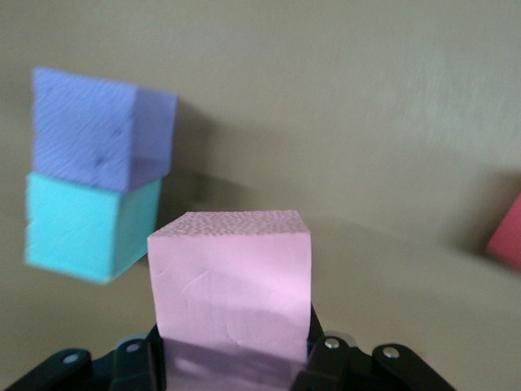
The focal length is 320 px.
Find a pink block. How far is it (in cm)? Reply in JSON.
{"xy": [230, 272], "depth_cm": 10.5}
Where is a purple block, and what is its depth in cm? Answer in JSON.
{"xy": [103, 132], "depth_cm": 16.6}
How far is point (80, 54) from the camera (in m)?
0.223
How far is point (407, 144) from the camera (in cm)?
21.1
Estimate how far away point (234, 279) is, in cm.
10.5
